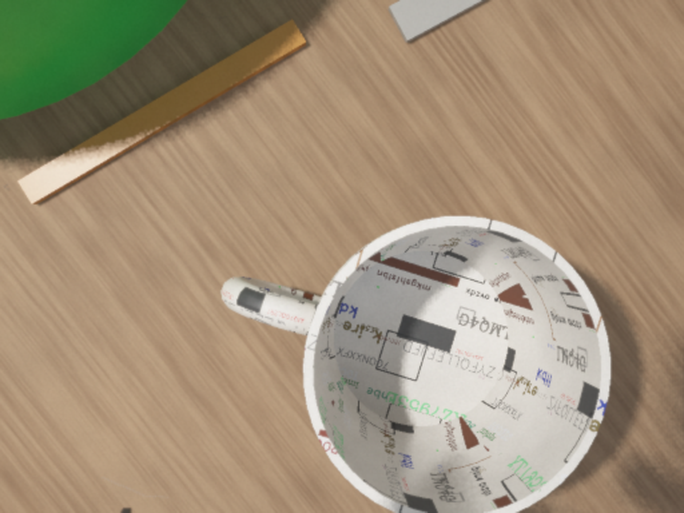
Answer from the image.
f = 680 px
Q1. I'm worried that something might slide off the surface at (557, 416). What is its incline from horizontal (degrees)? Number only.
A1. 87

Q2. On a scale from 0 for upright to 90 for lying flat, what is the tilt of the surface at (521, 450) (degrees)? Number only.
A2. 4

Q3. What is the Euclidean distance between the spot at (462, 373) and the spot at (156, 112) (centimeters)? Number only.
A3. 15.4

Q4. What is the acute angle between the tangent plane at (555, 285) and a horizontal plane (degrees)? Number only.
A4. 88

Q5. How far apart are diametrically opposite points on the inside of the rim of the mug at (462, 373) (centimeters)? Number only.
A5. 8.4

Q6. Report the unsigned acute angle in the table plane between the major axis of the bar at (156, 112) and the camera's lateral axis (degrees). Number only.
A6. 31

